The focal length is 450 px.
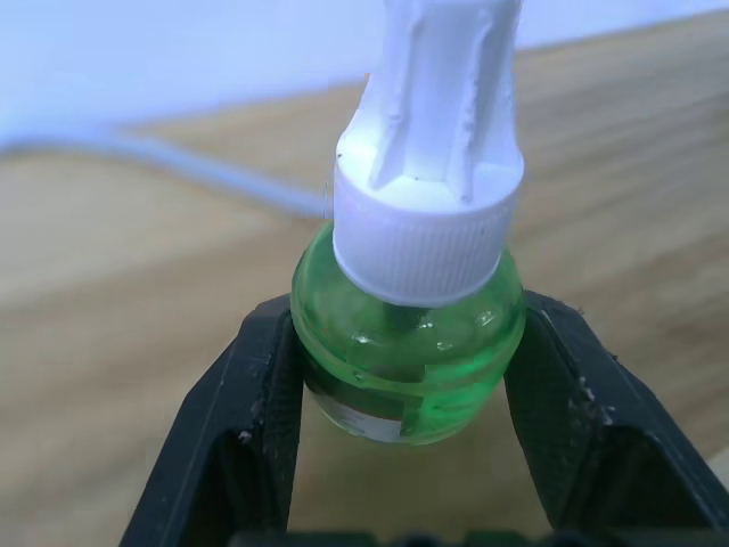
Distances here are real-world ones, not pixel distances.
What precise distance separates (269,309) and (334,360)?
0.053 feet

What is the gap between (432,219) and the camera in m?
0.06

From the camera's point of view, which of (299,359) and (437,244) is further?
(299,359)

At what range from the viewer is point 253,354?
0.224 ft

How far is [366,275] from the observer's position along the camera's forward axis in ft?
0.21

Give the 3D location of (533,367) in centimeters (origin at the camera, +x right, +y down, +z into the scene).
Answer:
(2.9, 1.6, 7.6)

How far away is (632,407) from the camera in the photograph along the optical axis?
6.1 cm

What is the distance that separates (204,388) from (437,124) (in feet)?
0.16

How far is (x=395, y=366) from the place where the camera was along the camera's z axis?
0.226ft

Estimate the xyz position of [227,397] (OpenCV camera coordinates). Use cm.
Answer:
(-1.9, 1.8, 6.3)

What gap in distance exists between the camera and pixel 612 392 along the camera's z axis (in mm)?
62

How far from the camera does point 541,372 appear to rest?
0.241ft

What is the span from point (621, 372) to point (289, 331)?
0.05m

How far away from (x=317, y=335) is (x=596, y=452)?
4.4cm

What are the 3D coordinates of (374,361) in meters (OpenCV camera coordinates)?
(0.002, 0.014, 0.069)

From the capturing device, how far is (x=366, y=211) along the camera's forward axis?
59mm

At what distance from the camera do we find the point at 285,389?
2.77 inches

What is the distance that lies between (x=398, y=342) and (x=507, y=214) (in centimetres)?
2.4

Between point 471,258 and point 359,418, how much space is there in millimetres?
36
